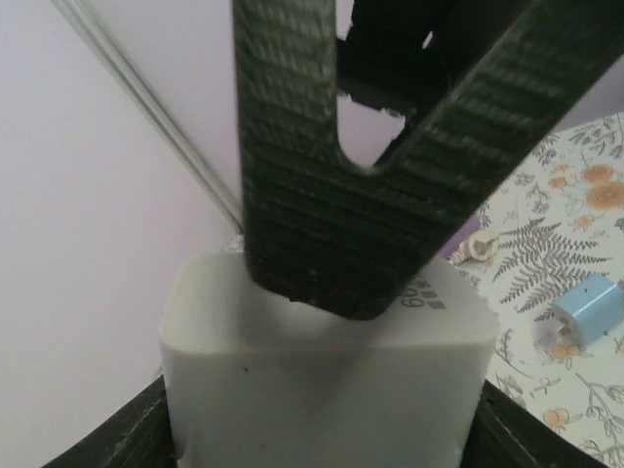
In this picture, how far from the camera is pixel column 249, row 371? 5.5 cm.
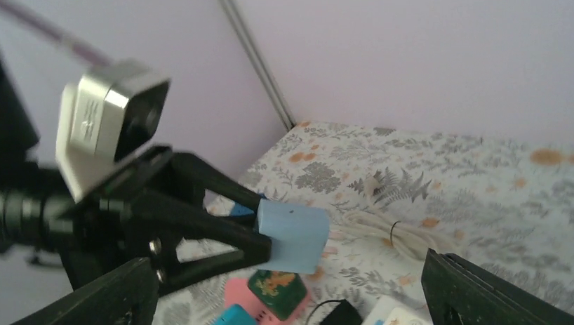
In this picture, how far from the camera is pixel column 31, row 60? 55.5 cm.
